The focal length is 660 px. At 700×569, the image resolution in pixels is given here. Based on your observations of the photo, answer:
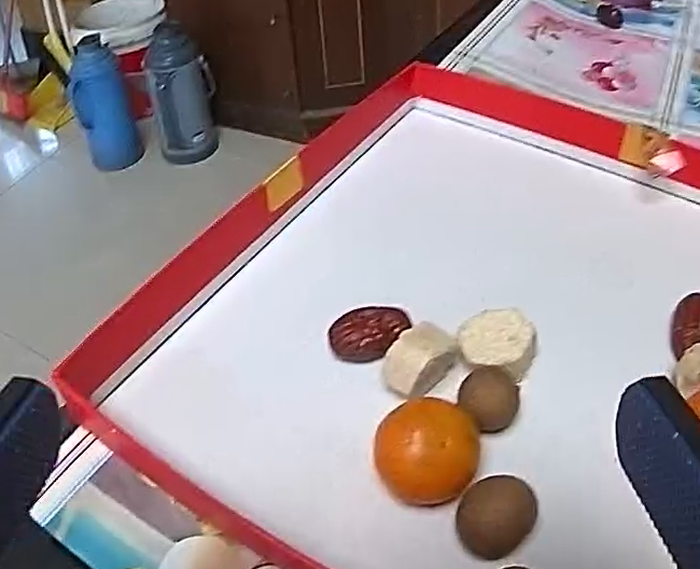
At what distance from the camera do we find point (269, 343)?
25.5 cm

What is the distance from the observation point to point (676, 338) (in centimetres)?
24.0

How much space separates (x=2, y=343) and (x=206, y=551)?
1.292m

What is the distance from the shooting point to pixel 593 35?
47.8 centimetres

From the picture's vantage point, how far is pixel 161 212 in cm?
158.6

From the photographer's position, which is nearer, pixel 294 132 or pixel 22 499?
pixel 22 499

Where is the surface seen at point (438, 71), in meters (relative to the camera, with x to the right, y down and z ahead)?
(0.050, -0.117, 0.353)

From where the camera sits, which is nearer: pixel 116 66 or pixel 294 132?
pixel 116 66

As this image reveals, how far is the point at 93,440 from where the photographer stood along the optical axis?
22.4 cm

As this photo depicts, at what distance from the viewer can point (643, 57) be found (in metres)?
0.450

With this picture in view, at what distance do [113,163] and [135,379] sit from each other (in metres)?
1.600

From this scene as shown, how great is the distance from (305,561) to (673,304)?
0.620 ft

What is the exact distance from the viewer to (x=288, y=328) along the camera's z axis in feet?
0.850

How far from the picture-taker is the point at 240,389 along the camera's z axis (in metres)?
0.239

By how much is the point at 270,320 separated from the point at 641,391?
0.178 m

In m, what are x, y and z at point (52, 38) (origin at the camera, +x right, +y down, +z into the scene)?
(-0.971, -0.776, 1.885)

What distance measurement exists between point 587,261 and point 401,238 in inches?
3.34

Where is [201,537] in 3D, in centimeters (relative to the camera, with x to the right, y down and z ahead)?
(-4.7, 8.3, 20.1)

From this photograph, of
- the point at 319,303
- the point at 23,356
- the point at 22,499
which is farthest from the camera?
the point at 23,356

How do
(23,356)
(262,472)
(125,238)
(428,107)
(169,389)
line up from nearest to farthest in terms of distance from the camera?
(262,472) < (169,389) < (428,107) < (23,356) < (125,238)

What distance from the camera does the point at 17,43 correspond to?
6.965ft

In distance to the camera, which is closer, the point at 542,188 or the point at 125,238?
the point at 542,188

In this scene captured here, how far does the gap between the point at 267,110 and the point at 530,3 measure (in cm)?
130.5
